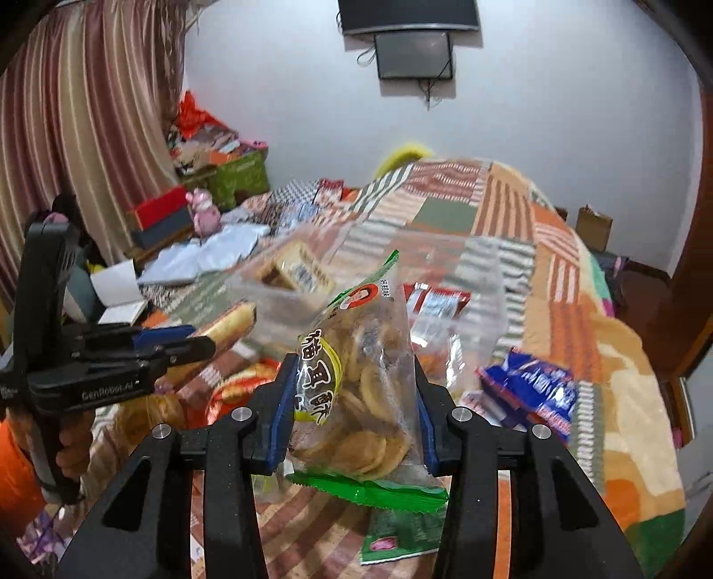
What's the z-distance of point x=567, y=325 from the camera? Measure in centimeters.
24.9
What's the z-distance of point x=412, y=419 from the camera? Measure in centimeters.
8.3
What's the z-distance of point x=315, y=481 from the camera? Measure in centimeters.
9.4
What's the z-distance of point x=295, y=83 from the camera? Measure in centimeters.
131.1
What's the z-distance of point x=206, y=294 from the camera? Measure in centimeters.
38.4
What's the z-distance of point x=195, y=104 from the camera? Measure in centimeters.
153.2
